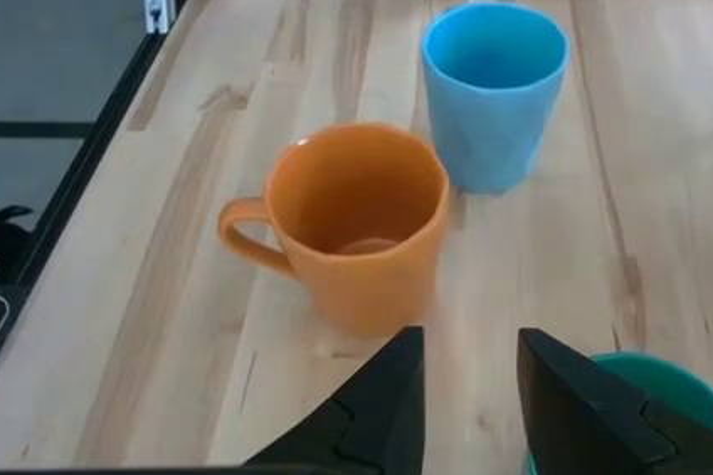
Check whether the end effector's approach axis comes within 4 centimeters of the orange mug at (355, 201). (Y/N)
N
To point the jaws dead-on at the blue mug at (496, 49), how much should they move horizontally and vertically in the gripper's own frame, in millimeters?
right by 31 millimeters and up by 59 millimeters
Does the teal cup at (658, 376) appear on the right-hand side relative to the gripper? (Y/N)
Y
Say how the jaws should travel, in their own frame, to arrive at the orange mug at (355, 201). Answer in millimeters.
left by 55 millimeters, down by 22 millimeters and forward by 204 millimeters
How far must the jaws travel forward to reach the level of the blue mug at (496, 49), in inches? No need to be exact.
roughly 11 inches
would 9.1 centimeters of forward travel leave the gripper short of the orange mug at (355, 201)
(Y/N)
Y
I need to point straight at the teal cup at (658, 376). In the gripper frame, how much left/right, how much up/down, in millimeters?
right by 74 millimeters and down by 58 millimeters
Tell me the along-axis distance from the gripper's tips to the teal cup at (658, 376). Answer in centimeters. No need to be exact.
roughly 8 centimeters
